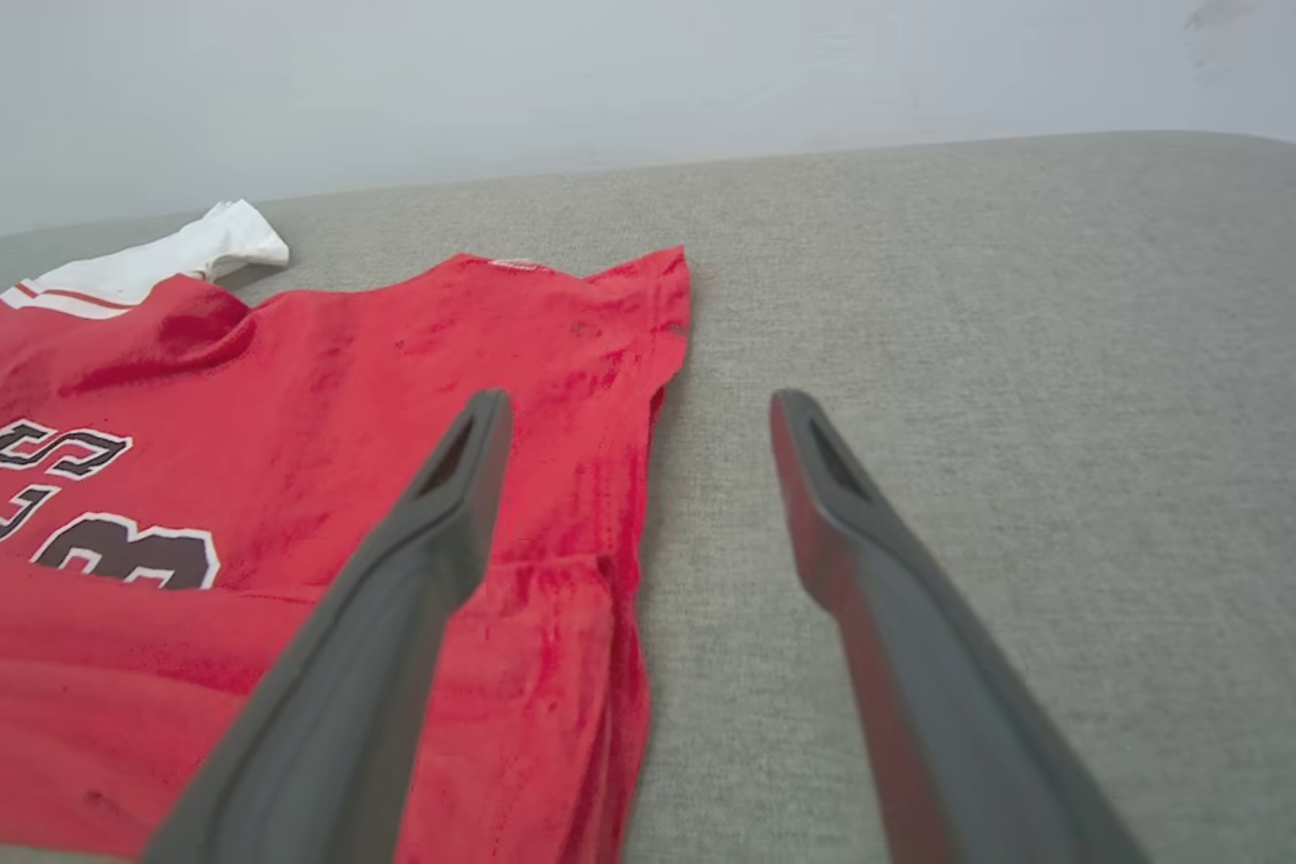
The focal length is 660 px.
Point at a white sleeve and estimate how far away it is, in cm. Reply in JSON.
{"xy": [226, 240], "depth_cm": 37.1}
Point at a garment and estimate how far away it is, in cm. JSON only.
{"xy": [135, 434], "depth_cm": 26.1}
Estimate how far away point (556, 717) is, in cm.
15.3
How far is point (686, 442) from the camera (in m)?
0.220
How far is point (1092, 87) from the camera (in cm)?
50.1
